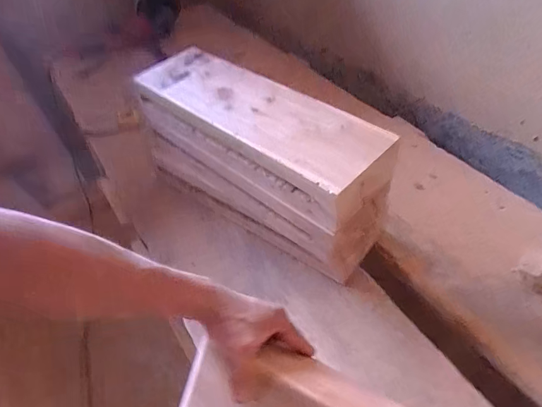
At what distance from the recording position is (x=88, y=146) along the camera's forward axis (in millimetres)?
1181

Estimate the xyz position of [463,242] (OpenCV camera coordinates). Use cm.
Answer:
(36.5, 7.5, 71.2)

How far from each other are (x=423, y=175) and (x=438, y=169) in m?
0.04

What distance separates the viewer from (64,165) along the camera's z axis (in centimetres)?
125.1

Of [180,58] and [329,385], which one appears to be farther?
[180,58]

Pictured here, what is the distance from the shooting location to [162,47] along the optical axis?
1.58 metres

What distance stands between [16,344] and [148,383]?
427mm

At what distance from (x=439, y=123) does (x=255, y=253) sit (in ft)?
2.05

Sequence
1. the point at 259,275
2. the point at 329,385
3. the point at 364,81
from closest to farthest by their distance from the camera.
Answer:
1. the point at 329,385
2. the point at 259,275
3. the point at 364,81

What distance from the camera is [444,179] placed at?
2.682 feet

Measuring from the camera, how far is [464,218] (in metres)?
0.75

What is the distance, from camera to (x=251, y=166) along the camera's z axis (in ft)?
2.00

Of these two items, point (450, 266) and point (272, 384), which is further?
point (450, 266)

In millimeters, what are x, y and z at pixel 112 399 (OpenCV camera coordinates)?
(-511, 631, 1212)

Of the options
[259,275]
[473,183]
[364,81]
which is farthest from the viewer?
[364,81]

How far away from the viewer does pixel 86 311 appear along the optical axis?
39.3 cm

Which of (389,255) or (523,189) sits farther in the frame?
(523,189)

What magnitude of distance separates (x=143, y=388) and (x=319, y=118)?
3.582 ft

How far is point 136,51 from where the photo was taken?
167.1 centimetres

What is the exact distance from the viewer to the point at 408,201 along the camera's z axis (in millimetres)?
776

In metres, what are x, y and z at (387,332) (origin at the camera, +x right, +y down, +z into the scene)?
(0.183, 0.203, 0.592)

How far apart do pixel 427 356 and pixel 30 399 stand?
3.978 feet

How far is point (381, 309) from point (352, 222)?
16.0cm
